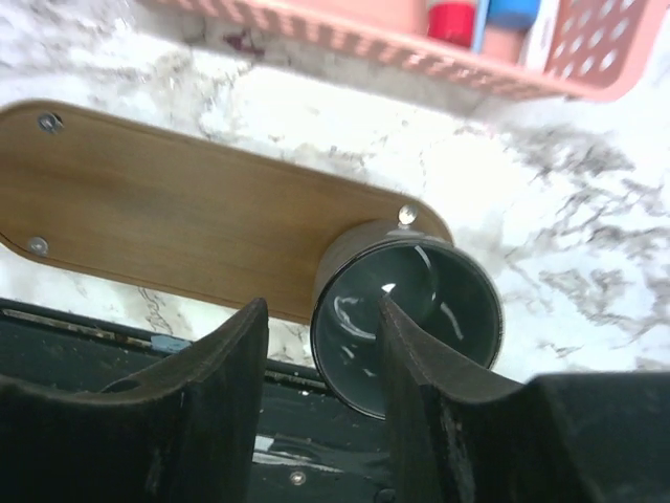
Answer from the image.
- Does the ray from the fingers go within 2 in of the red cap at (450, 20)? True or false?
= False
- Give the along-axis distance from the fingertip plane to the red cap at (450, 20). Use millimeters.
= 174
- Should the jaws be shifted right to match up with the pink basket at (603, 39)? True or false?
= True
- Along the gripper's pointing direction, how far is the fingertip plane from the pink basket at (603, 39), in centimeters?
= 14.4
